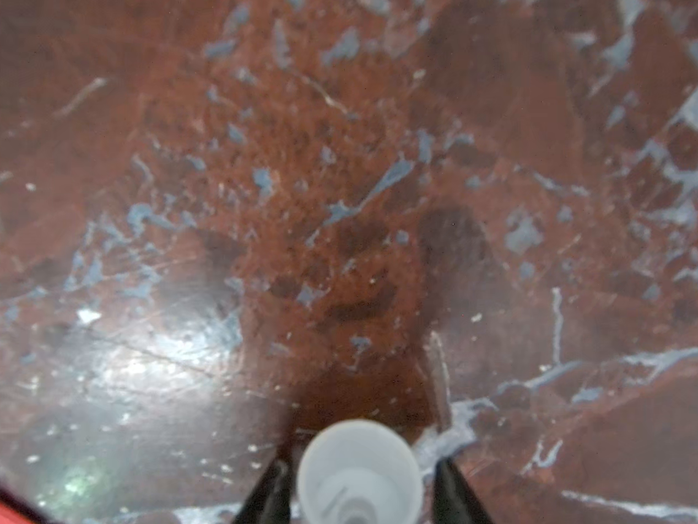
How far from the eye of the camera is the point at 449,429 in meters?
0.096

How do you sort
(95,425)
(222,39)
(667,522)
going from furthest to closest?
(667,522), (95,425), (222,39)

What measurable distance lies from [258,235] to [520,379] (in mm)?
72

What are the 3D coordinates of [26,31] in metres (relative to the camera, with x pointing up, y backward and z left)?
(0.035, -0.062, 0.052)

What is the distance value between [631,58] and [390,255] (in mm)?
57

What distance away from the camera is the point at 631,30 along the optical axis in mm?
66

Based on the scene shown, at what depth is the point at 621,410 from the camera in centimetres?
9.8

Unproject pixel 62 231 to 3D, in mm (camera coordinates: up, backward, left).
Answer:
(5, -73, 55)

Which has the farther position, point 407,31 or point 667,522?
point 667,522

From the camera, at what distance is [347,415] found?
93 millimetres

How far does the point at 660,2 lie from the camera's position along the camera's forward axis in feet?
0.214

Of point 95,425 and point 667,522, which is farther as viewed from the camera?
point 667,522

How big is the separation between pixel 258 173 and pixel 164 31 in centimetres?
2.6

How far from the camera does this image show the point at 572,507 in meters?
0.110

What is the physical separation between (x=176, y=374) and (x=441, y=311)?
0.062m

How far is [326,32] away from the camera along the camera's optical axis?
0.064 meters

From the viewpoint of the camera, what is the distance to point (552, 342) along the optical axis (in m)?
0.089
